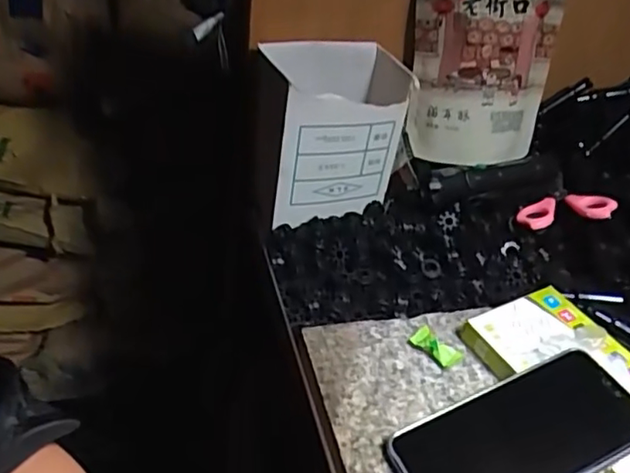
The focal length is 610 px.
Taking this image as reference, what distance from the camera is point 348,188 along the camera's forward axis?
22.43 inches

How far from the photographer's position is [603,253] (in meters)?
0.548

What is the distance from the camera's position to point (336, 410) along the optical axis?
0.406 m

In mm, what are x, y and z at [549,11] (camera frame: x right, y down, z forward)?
(220, -212, 563)

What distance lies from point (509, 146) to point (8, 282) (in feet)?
3.401

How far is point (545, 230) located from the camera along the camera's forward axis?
562 mm

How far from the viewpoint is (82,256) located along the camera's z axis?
118.4 cm

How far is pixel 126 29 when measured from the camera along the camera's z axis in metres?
0.964

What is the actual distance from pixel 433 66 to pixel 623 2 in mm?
245

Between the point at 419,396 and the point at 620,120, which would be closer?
the point at 419,396

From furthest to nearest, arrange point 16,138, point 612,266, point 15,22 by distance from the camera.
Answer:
point 16,138 → point 15,22 → point 612,266

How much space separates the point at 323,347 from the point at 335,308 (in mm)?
53

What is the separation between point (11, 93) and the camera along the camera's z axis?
93.7cm

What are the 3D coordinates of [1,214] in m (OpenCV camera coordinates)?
(-0.555, -0.039, 1.081)

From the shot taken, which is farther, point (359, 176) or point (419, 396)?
point (359, 176)

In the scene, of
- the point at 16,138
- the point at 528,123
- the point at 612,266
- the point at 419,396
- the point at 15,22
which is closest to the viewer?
the point at 419,396

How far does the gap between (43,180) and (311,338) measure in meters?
0.749

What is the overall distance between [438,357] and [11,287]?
3.440ft

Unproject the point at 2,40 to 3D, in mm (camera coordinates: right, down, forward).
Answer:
(-447, -281, 867)

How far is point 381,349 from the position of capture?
0.455 metres

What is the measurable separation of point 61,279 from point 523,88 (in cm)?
98.7

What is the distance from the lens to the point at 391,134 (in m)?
0.552

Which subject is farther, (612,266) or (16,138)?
(16,138)
